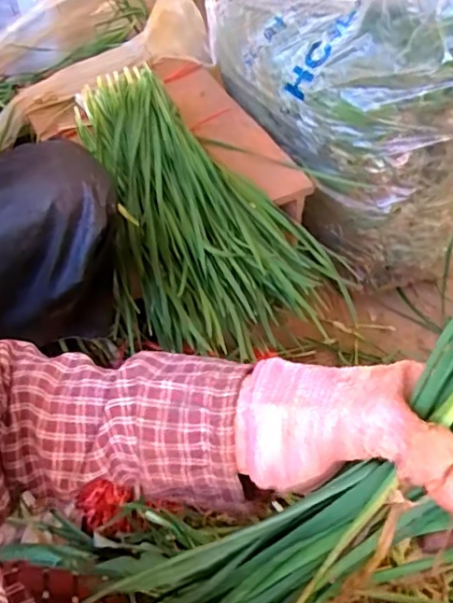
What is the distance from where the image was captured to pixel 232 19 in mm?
1016

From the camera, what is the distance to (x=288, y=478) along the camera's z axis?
0.291 meters

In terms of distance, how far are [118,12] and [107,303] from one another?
781 mm

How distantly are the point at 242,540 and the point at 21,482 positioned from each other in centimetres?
14.8

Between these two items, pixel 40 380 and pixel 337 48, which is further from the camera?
pixel 337 48

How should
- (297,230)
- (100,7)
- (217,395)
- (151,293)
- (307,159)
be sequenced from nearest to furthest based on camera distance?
(217,395) < (151,293) < (297,230) < (307,159) < (100,7)

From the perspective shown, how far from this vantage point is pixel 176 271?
2.313 feet

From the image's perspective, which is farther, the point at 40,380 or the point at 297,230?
the point at 297,230

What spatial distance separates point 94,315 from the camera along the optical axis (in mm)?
785

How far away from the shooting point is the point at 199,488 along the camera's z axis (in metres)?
0.328

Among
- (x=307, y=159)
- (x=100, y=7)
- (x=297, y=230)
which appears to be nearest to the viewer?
(x=297, y=230)

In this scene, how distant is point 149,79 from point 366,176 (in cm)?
35.2

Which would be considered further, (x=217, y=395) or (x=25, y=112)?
(x=25, y=112)

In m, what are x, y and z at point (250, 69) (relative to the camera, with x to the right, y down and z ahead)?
(0.040, -0.381, 0.930)

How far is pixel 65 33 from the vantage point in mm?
1237

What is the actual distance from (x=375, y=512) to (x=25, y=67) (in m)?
1.212

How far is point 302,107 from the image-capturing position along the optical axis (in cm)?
85.9

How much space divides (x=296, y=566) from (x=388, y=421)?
0.321ft

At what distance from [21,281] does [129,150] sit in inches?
11.42

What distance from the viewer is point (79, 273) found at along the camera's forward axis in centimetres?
58.4

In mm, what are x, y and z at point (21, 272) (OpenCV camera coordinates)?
(-204, -29, 560)

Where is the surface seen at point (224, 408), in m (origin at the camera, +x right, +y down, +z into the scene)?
(-0.001, 0.056, 0.299)

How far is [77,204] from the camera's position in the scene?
56.0cm
